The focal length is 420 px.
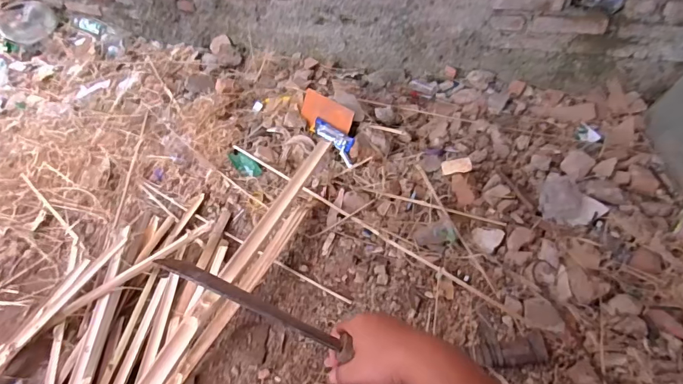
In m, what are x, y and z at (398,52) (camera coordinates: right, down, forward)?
(0.202, -0.496, 1.501)

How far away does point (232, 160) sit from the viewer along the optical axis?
3.939ft

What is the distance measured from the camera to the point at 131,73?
157.9 centimetres

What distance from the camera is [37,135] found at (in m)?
1.301

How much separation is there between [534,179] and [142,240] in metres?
1.060

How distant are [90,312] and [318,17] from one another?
1163 millimetres

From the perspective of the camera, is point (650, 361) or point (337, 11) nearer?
point (650, 361)

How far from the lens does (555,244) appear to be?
39.54 inches

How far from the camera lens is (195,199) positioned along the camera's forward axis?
115.5 centimetres

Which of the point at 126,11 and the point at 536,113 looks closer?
the point at 536,113

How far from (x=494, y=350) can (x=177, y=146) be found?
0.994 m

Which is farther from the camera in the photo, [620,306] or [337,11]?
[337,11]

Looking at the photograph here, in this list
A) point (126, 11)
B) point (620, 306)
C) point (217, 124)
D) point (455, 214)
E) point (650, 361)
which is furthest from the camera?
point (126, 11)

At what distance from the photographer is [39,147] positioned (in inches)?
48.90

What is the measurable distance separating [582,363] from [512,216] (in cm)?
37.9

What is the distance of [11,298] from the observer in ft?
3.304

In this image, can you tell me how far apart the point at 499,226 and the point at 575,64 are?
0.706 meters

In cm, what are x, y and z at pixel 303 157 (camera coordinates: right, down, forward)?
(-11.0, -9.8, 121.3)

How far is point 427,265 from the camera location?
3.299 feet

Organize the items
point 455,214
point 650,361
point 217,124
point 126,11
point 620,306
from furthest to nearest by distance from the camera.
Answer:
point 126,11 > point 217,124 > point 455,214 > point 620,306 > point 650,361

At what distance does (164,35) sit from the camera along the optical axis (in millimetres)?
1731

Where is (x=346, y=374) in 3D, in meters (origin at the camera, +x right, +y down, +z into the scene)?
(0.005, 0.194, 0.451)

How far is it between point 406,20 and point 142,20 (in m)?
1.074
